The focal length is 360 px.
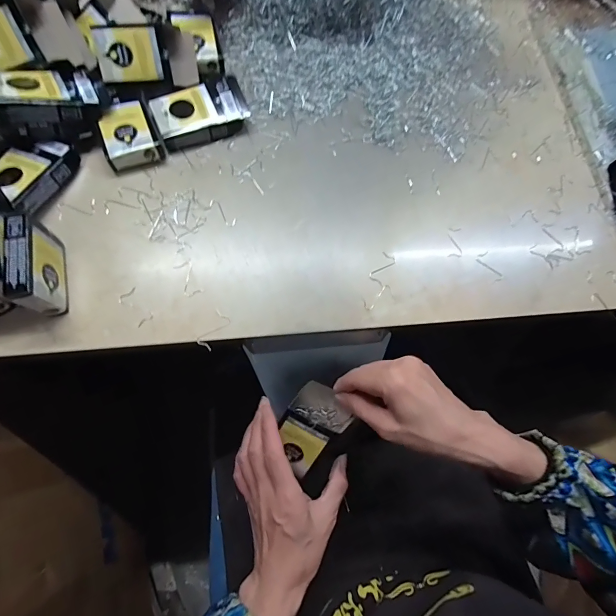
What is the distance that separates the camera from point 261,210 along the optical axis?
38.8 cm

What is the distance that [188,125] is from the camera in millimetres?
384

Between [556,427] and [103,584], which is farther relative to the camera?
[556,427]

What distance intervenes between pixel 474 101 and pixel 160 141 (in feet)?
1.278

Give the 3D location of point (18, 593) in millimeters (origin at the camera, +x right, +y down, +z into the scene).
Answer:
(-281, 278, 354)

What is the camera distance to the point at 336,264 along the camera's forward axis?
0.379 metres

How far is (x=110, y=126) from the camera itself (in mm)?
371

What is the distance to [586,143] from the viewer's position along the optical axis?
46.3 centimetres

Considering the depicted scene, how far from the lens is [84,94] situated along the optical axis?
357 mm

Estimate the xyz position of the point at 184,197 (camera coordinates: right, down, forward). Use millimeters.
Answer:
(-130, -116, 381)

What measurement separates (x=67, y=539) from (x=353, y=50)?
2.312ft

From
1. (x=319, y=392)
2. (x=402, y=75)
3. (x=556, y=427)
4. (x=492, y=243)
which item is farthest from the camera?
(x=556, y=427)

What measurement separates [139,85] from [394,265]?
0.335 metres

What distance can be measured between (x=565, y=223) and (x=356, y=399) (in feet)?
1.088

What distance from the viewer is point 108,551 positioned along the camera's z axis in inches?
21.42

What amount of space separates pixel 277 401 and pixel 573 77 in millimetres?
580

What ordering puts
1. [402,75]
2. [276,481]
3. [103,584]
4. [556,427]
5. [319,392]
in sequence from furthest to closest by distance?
[556,427]
[103,584]
[402,75]
[319,392]
[276,481]

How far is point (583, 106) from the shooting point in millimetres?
482

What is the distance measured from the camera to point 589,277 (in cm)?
40.7

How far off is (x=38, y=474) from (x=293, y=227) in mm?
412

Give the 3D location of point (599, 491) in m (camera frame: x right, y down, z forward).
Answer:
(0.222, 0.140, 0.277)

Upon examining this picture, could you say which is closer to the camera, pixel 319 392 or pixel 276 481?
pixel 276 481

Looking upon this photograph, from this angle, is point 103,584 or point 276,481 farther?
point 103,584
